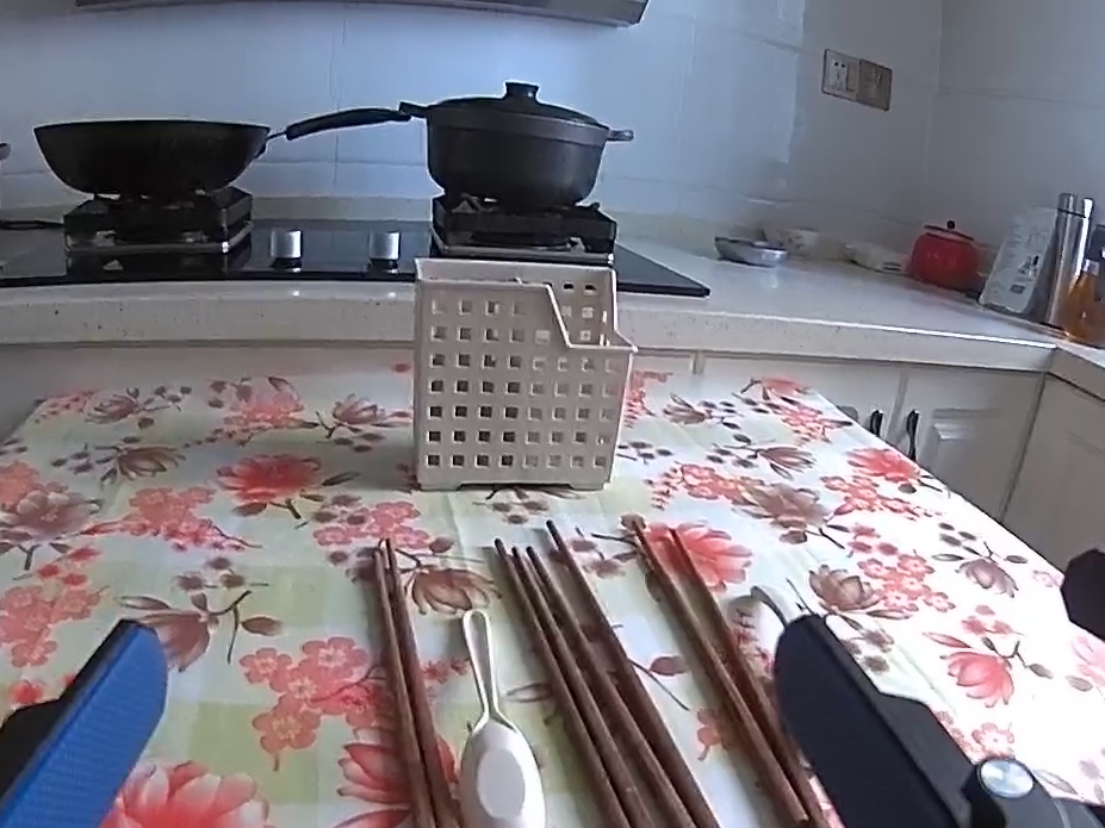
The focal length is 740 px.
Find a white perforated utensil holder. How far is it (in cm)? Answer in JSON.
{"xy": [522, 363], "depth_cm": 48.4}
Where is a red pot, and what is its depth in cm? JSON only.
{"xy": [947, 261], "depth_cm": 114.2}
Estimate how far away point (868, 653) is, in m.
0.352
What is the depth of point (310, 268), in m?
0.710
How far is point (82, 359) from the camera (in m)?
0.626
